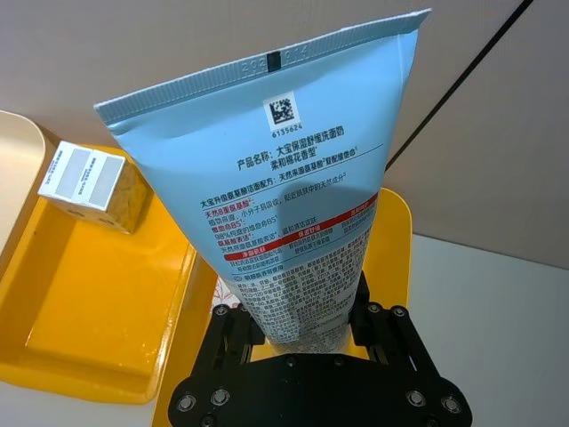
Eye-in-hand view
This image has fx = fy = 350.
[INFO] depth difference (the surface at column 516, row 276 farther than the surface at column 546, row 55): 29.4 centimeters
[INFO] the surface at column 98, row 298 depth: 41.3 centimeters
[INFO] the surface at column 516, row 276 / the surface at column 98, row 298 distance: 54.4 centimeters
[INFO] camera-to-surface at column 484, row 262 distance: 47.7 centimeters
